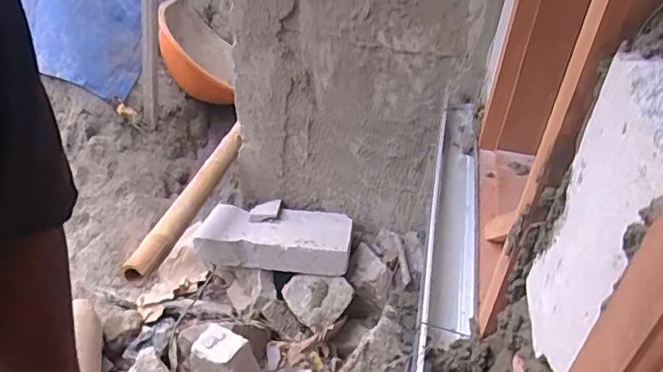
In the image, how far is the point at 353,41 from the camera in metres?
1.134

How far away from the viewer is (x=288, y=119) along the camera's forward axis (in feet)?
4.198

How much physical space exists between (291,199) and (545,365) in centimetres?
101.5

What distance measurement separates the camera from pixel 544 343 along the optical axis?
1.479ft

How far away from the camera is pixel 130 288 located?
134.6 cm

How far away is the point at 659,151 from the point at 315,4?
2.900ft

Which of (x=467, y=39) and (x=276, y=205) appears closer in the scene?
(x=467, y=39)

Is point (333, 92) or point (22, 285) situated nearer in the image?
point (22, 285)

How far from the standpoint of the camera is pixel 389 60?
114.2 centimetres

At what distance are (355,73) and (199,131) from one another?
61.8 centimetres

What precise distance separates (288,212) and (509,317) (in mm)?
911

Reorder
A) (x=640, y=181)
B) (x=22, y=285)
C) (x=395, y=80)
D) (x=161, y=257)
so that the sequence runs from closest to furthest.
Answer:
(x=640, y=181)
(x=22, y=285)
(x=161, y=257)
(x=395, y=80)

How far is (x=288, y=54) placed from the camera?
116.6 cm

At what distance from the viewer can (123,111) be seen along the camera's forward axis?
1.411 meters

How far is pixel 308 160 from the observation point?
133.7 centimetres

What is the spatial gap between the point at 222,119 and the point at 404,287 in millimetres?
760

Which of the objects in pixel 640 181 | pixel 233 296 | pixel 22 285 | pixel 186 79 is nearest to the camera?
pixel 640 181

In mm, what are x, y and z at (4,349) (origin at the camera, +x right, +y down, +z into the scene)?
(-271, 136, 440)

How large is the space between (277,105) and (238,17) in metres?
0.220

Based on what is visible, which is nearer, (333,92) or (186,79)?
(333,92)

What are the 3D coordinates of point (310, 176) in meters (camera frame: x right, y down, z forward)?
(-0.055, -0.023, 1.365)

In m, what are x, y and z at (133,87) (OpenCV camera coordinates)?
(-0.538, -0.267, 1.444)

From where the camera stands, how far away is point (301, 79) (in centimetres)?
120.3
